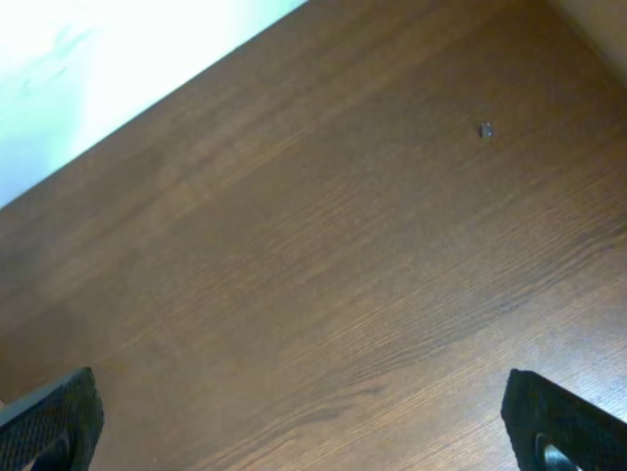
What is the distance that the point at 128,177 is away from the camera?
1.680 ft

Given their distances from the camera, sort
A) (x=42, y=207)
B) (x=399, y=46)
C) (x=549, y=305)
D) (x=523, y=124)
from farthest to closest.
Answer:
(x=42, y=207)
(x=399, y=46)
(x=523, y=124)
(x=549, y=305)

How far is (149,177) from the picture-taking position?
507 mm

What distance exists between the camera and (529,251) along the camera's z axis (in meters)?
0.423

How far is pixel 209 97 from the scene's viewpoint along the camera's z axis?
20.11 inches

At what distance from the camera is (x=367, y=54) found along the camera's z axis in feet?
1.593

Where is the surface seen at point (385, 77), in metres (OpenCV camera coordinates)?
(0.082, -0.177, 0.477)

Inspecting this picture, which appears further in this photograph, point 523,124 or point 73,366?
point 73,366

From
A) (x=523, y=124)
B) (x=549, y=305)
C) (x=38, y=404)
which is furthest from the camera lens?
(x=523, y=124)

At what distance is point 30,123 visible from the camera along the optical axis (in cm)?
44.6

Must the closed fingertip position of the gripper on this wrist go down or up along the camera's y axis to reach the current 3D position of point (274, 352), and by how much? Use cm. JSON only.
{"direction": "down", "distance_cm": 8.9}

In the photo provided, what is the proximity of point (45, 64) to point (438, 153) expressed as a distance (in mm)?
401

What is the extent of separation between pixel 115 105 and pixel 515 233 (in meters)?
0.464

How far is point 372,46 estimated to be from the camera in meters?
0.486

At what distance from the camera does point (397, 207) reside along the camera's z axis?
452mm

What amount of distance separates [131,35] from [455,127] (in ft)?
1.141

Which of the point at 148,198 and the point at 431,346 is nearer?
the point at 431,346

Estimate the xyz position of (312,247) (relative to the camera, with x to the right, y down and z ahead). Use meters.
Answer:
(-0.001, 0.013, 0.460)

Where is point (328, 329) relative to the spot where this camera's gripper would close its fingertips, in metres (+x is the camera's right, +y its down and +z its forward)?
(0.018, 0.063, 0.349)

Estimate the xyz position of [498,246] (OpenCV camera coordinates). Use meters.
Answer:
(0.186, 0.011, 0.429)

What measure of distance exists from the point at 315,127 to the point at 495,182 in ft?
0.664

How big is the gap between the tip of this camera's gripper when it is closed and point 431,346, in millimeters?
358

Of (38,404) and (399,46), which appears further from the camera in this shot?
(399,46)

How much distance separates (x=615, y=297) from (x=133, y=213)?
1.701 ft

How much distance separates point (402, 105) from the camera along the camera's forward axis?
469 millimetres

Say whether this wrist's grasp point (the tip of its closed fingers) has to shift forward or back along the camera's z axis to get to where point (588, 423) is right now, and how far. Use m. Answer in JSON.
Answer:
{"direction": "back", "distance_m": 0.025}

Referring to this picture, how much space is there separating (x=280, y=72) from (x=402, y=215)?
8.79 inches
